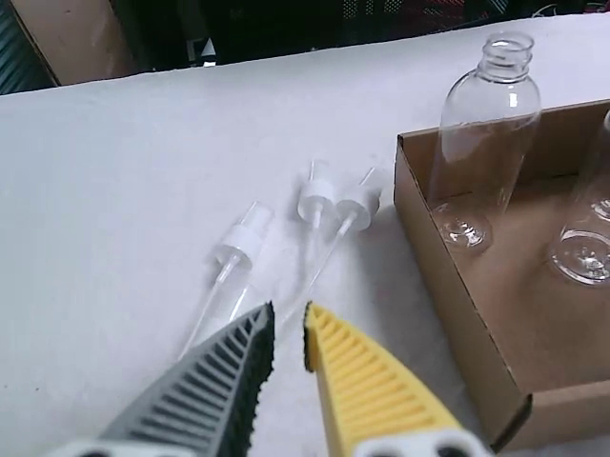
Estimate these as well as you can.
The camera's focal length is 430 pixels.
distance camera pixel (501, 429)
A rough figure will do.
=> roughly 0.16 meters
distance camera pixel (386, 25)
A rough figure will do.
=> roughly 0.61 meters
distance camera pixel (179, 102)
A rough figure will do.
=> roughly 0.40 meters
